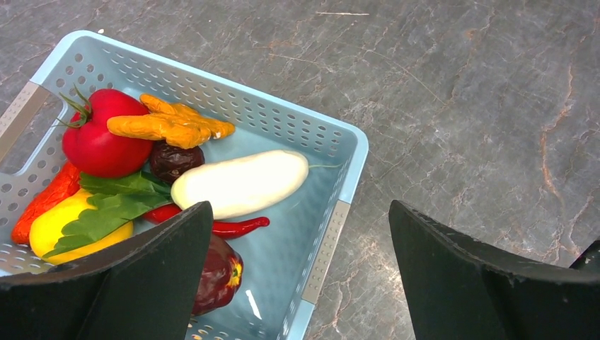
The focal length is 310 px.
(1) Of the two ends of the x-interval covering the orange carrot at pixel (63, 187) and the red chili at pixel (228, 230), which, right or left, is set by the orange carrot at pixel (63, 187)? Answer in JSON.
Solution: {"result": "left"}
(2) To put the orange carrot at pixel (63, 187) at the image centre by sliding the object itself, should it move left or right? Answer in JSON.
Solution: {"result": "right"}
